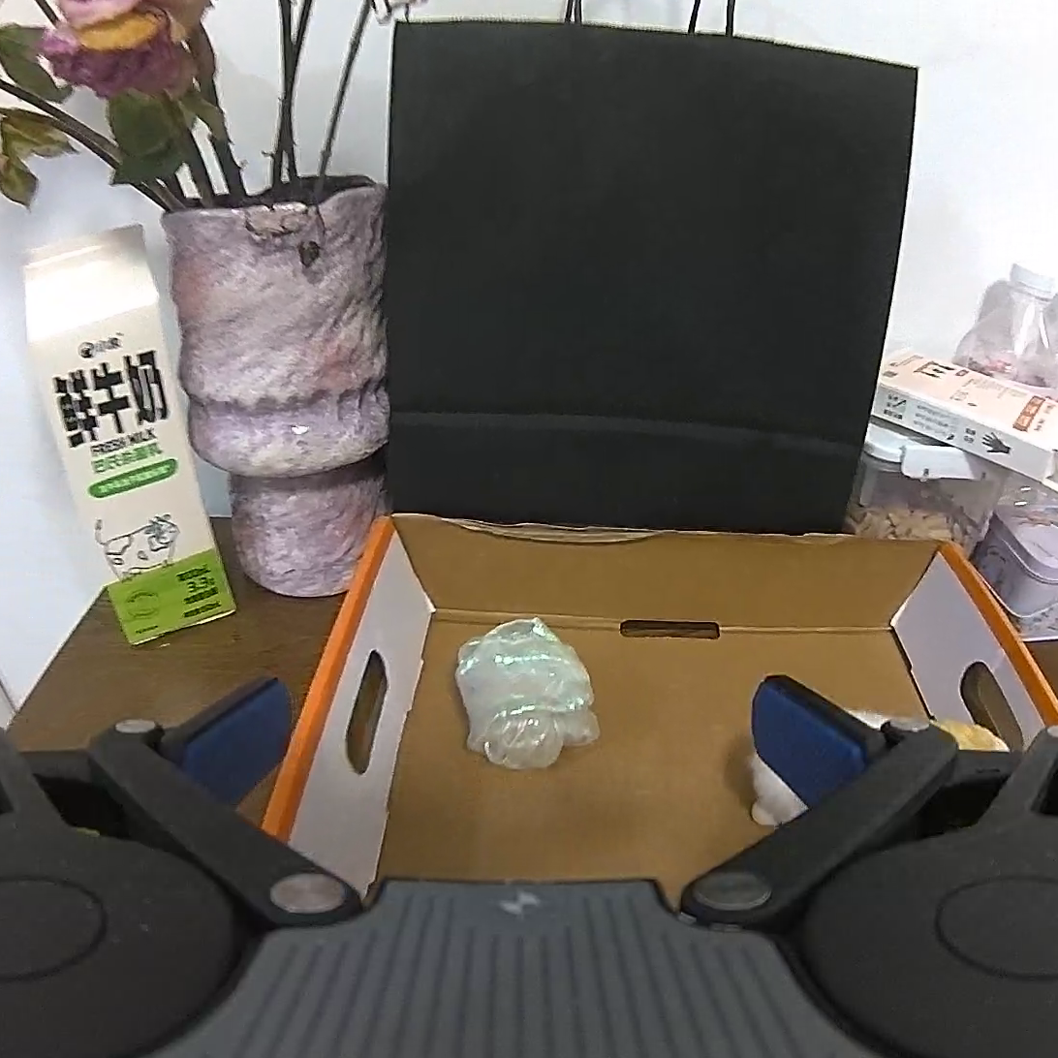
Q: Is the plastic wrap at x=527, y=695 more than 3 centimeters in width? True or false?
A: true
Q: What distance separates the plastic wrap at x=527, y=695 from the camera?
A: Roughly 30.8 centimeters from the viewpoint.
